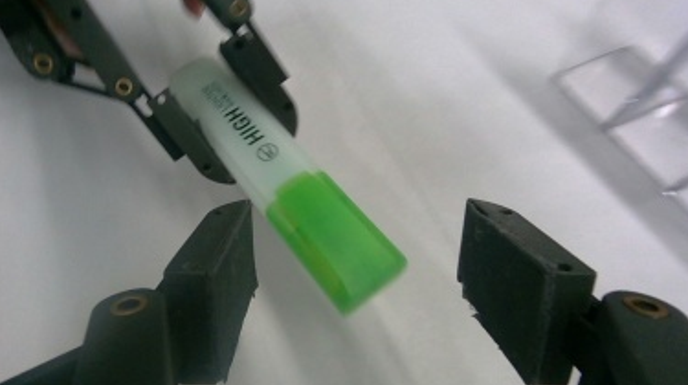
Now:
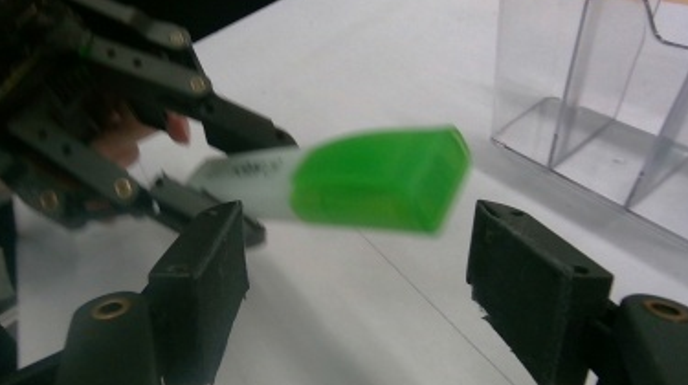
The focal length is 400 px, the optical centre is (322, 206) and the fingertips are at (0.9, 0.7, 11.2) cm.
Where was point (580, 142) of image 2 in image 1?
[651, 106]
